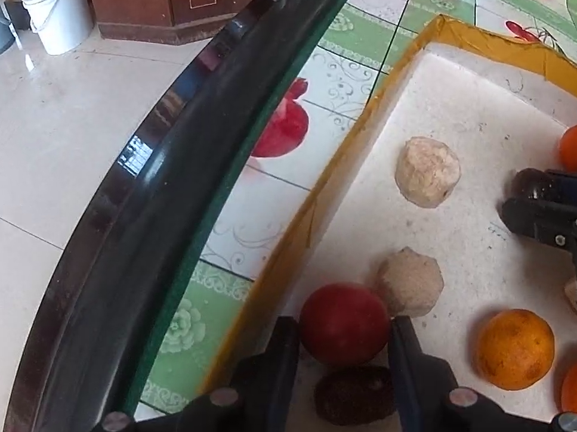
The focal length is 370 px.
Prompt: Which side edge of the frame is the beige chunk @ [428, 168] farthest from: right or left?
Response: left

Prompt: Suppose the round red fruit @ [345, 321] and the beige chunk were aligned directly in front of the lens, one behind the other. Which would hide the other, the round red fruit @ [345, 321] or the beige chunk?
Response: the round red fruit

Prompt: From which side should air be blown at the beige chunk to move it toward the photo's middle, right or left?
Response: right

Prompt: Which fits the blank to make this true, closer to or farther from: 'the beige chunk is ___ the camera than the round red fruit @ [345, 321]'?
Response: farther from

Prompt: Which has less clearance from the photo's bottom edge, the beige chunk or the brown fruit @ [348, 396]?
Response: the brown fruit

